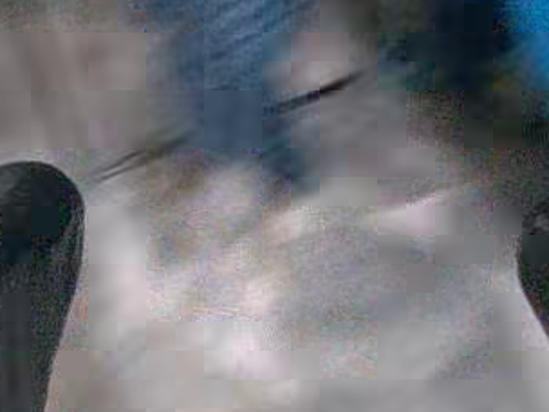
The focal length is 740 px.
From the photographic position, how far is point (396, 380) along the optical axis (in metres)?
0.910

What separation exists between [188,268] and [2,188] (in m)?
0.948

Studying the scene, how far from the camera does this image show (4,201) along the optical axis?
0.083 m

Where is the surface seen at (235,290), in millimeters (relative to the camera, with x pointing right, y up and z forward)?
(-52, -113, 1001)

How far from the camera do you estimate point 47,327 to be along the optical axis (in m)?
0.089

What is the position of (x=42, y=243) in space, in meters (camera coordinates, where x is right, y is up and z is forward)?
(-0.026, -0.004, 0.081)

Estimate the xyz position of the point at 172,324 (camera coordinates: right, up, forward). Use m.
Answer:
(-0.133, -0.153, 0.963)

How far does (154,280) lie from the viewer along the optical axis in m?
1.012

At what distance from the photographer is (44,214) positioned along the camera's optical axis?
8.5 cm

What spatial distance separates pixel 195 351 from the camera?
937 millimetres

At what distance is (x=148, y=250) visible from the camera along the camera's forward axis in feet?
3.450

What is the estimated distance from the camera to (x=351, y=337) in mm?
949

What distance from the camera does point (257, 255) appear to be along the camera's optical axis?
1041 mm
